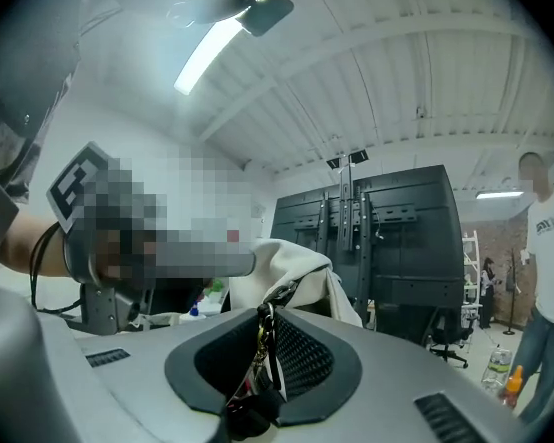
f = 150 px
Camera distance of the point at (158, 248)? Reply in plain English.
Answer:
About 0.08 m.
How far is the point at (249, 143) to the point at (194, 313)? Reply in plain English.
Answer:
It's about 2.64 m.
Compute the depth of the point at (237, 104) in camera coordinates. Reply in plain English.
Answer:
Close to 1.56 m.
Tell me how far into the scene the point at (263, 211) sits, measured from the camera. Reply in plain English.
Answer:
Roughly 2.86 m from the viewpoint.
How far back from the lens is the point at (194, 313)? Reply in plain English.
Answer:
About 0.41 m from the camera.
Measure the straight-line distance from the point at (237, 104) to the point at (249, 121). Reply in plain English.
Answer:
About 0.47 m, straight-line.
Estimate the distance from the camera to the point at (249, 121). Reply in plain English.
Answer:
Close to 2.02 m.
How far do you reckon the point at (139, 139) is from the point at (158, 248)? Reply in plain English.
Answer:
2.54 m
